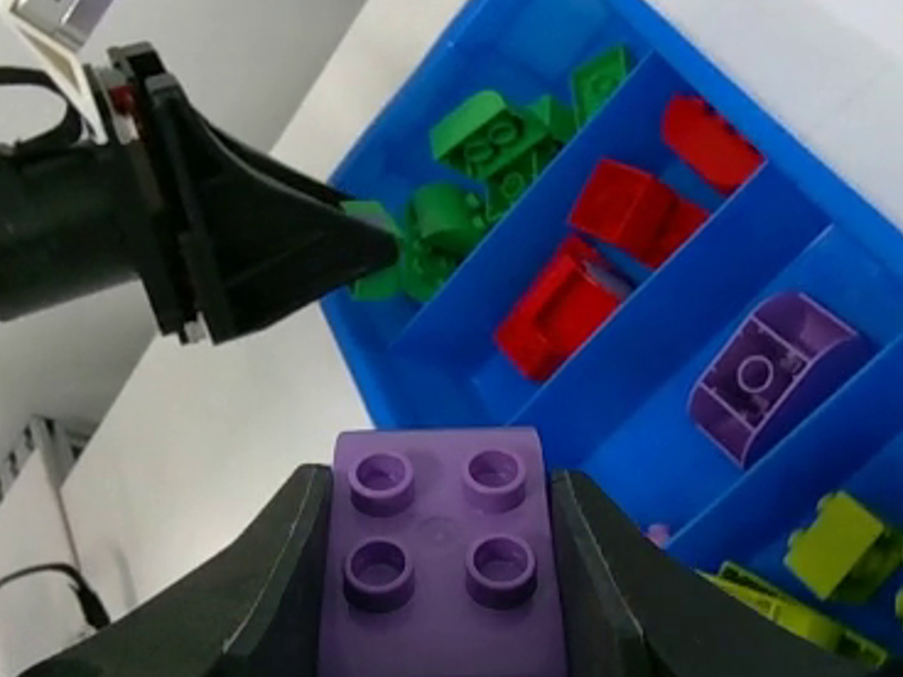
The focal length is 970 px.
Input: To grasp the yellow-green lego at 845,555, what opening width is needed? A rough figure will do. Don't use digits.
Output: three centimetres
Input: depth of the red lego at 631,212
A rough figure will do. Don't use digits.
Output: thirty-nine centimetres
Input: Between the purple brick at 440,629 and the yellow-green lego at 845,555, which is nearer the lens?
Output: the purple brick
